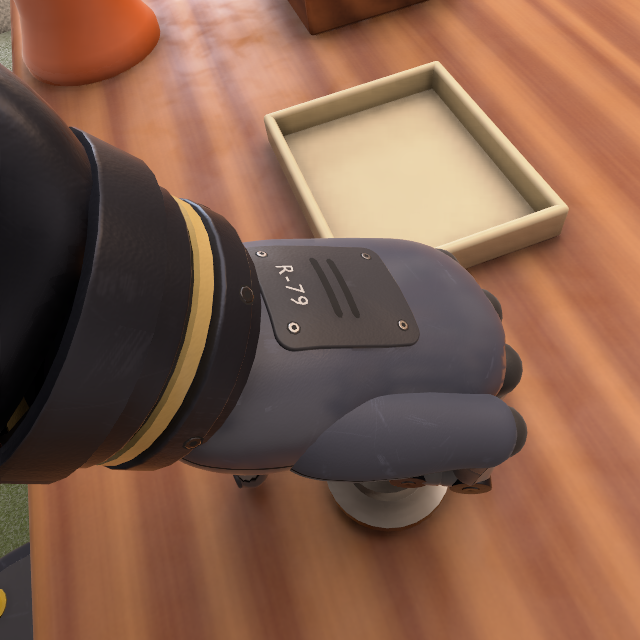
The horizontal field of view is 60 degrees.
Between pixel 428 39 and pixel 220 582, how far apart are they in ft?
1.347

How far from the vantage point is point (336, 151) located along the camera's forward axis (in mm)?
366

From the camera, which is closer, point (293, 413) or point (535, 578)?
point (293, 413)

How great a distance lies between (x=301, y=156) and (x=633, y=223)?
20.6cm

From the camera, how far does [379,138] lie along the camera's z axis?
368mm

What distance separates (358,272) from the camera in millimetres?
143

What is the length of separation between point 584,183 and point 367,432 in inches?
10.89

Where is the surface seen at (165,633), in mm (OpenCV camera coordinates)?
(-63, 127, 223)

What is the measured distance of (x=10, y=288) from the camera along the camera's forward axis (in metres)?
0.082

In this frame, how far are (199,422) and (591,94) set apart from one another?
15.18 inches

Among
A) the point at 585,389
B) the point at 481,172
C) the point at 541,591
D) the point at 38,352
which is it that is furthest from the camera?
the point at 481,172

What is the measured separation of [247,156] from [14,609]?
69.8 cm

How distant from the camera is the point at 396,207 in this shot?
33.2 cm

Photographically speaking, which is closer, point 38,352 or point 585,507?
point 38,352

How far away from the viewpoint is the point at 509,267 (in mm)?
304

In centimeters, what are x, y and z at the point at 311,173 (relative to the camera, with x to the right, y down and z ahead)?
(-0.6, -9.5, 35.7)

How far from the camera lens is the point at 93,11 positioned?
431 mm

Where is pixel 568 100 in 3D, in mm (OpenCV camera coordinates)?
(170, -150, 375)

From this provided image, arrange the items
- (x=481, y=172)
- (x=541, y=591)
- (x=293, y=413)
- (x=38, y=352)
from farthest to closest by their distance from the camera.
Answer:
(x=481, y=172) > (x=541, y=591) > (x=293, y=413) > (x=38, y=352)

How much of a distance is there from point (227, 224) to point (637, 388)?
0.227 m

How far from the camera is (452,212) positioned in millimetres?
324

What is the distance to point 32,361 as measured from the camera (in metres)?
0.088

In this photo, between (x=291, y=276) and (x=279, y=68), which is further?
(x=279, y=68)
